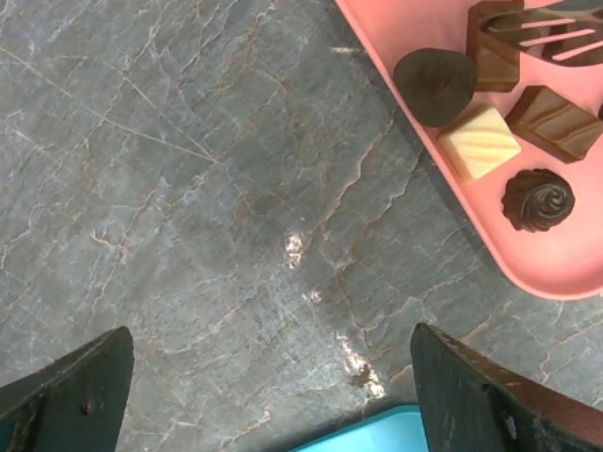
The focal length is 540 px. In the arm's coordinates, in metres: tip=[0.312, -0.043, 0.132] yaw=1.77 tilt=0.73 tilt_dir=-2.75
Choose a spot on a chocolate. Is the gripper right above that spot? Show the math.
Chocolate: pixel (543, 119)
Going straight down, the gripper lands at: (314, 269)
Offset right in the picture ~ 0.098 m
Offset up in the picture ~ 0.069 m
Picture right, in the arm's axes = (cos(yaw), sin(yaw)) = (cos(1.77), sin(1.77)) = (-0.198, 0.980)
Picture up, in the arm's axes = (-sin(yaw), cos(yaw)) = (-0.980, -0.198)
Move = offset right * picture right + offset up * picture up = 0.098 * (-0.198, 0.980) + 0.069 * (-0.980, -0.198) = (-0.087, 0.082) m
New position = tip + move = (0.312, -0.043) + (-0.087, 0.082) = (0.225, 0.039) m
Length of the move = sqrt((-0.087)**2 + 0.082**2) = 0.120 m
Lined up (within 0.02 m)? 0.120 >= 0.02, so no
